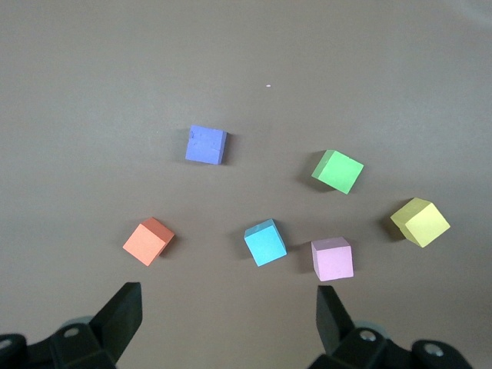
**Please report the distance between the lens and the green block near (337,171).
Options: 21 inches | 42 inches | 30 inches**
21 inches

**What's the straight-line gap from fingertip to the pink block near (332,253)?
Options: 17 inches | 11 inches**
17 inches

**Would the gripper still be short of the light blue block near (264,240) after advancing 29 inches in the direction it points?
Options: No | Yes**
No

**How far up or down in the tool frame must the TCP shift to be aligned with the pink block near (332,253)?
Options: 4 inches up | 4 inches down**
4 inches down

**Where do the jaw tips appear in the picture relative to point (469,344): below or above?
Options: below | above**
above

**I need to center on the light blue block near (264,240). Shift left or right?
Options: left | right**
right

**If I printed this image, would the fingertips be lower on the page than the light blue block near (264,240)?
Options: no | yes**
yes

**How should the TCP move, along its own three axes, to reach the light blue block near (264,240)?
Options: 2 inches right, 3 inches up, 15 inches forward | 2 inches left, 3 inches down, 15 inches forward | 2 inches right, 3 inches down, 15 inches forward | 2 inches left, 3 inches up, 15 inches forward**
2 inches right, 3 inches down, 15 inches forward

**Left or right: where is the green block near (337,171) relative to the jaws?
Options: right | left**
right

